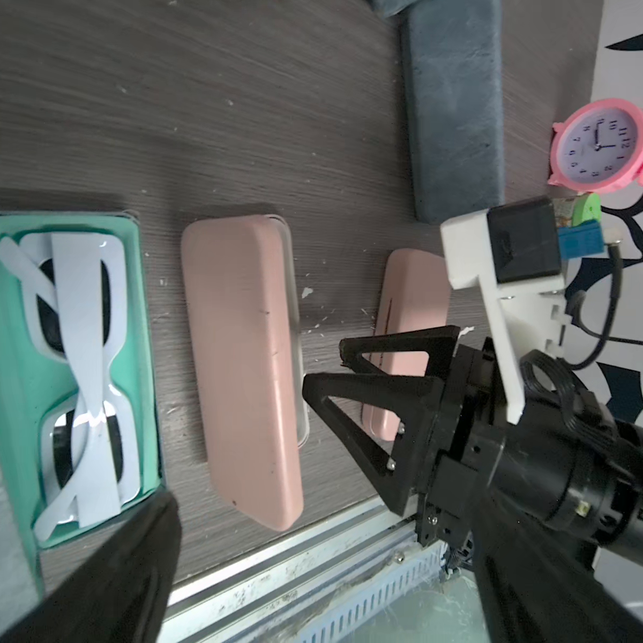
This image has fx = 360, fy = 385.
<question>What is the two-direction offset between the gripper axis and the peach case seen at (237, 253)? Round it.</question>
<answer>You'd move 4 centimetres to the left and 3 centimetres up.</answer>
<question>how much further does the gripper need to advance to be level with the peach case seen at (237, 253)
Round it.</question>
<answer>11 centimetres.</answer>
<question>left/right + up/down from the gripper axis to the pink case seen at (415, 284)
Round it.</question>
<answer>To center the pink case seen at (415, 284) on the tool axis, the gripper moves 9 centimetres to the right and 3 centimetres down.</answer>
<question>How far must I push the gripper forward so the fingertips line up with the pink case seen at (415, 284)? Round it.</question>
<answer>23 centimetres in the pointing direction.</answer>
